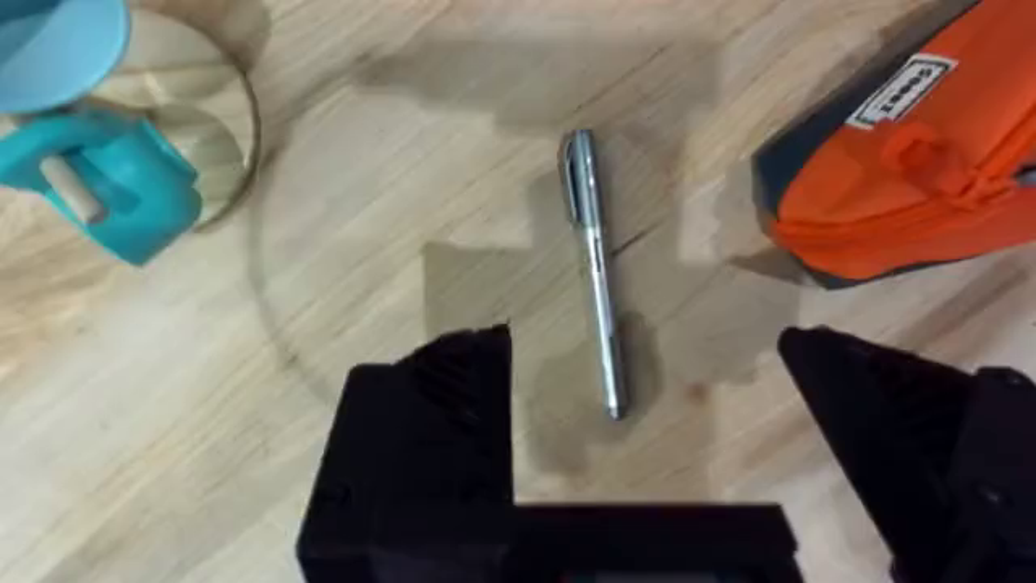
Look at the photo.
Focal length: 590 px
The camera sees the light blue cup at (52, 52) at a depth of 17 cm.
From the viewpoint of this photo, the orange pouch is 20 cm away.
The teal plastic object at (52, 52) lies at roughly 17 cm from the camera.
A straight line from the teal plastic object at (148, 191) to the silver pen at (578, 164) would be 17 cm long.
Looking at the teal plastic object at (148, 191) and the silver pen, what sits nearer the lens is the teal plastic object.
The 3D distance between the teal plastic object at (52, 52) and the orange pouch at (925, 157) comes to 28 cm.
